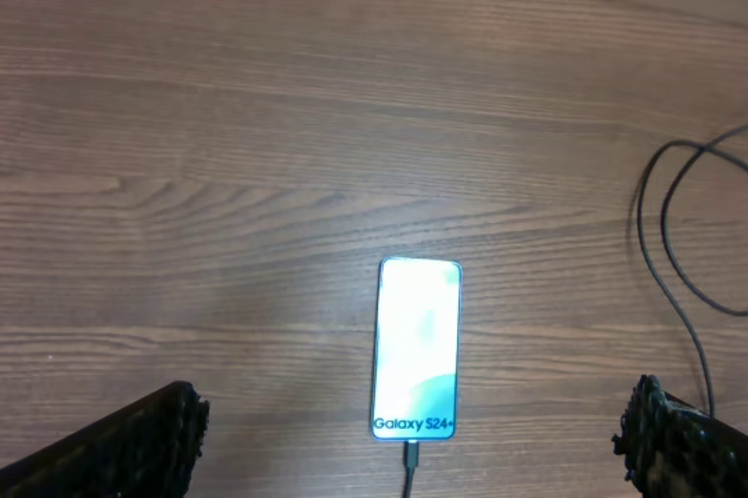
tool tip to the phone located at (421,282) = 318 mm.
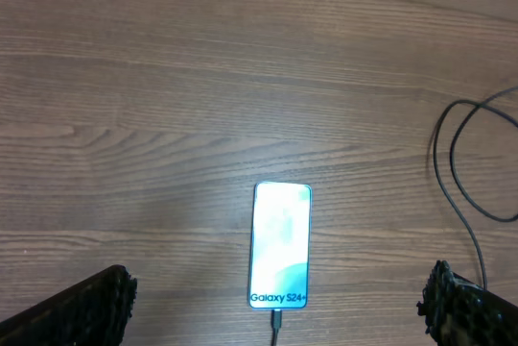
tool tip to the phone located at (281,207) = 315 mm.
